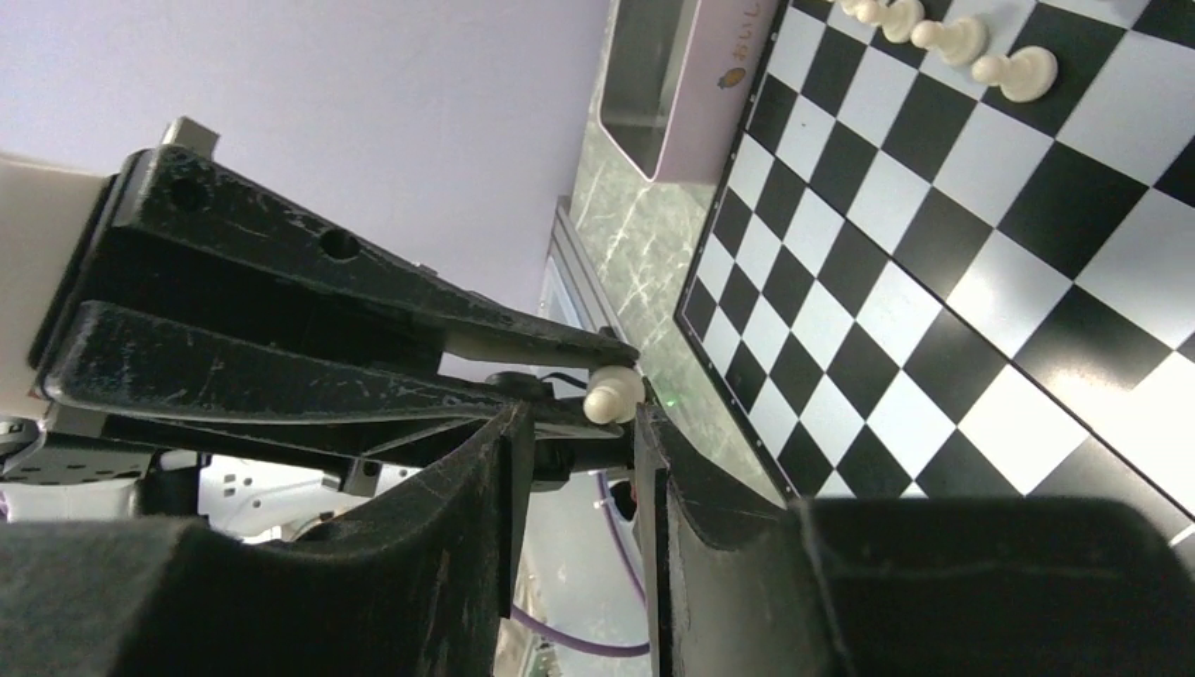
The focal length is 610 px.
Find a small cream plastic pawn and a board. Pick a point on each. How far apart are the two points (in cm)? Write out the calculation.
Small cream plastic pawn: at (1022, 71), depth ~ 18.8 cm
Board: at (935, 309), depth ~ 23.0 cm
Gap across the image ~ 7.2 cm
Depth gap = 23.0 - 18.8 = 4.2 cm
Total distance = sqrt(gap across the image**2 + depth gap**2) = sqrt(7.2**2 + 4.2**2) = 8.3 cm
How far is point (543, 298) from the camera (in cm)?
77.5
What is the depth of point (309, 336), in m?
0.17
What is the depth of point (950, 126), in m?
0.22
